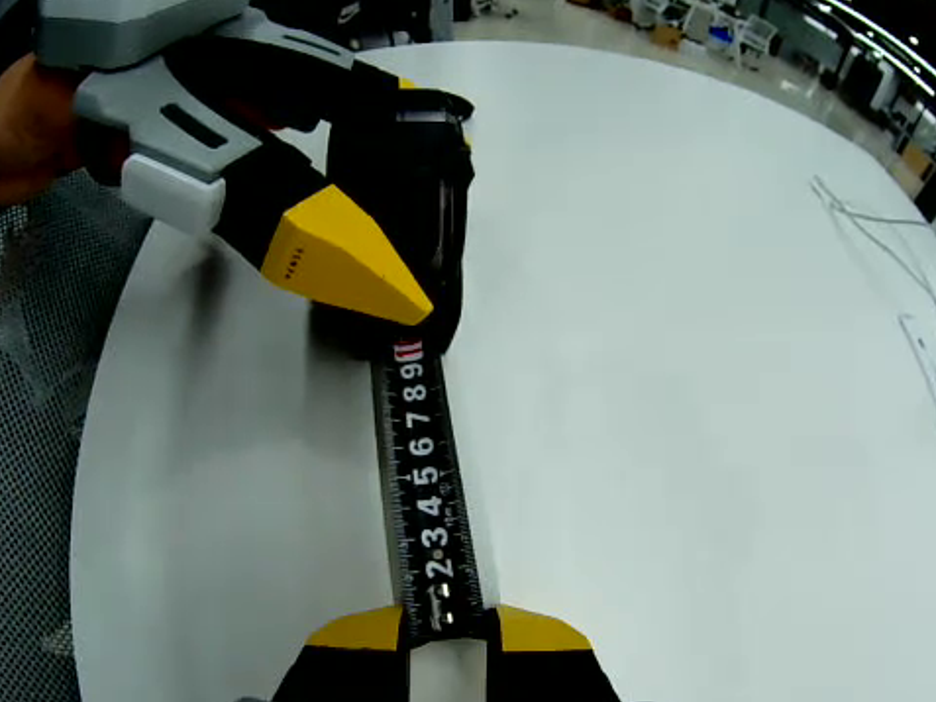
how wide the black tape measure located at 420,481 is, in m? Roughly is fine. 0.02 m
